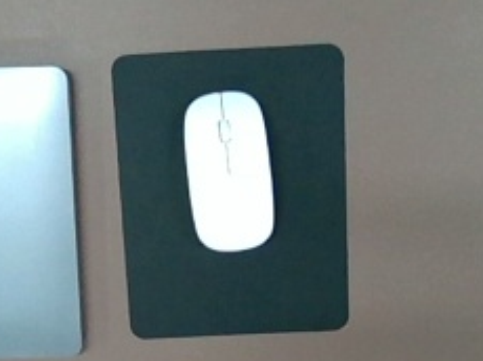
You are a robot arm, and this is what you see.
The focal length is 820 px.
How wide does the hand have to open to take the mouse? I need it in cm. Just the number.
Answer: 5.7
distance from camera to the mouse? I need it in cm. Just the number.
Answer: 56.3
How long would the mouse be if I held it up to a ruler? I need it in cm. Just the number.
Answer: 11.0
